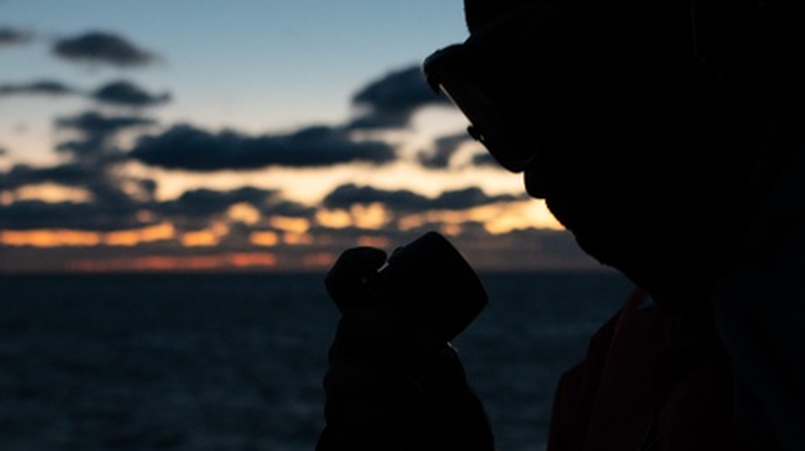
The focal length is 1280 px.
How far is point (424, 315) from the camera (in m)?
0.671
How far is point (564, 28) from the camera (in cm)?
63.8
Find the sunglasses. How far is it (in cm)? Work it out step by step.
Location: (505, 81)
Edge pixels: (489, 153), (524, 6)
Size in the image = sqrt((524 - 489)**2 + (153 - 6)**2) = 151 px
Actual size ~ 7.8 cm
Depth = focal length * actual size / size in the image = 1280 * 7.8 / 151 = 66.1 cm
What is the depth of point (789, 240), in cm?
56.2
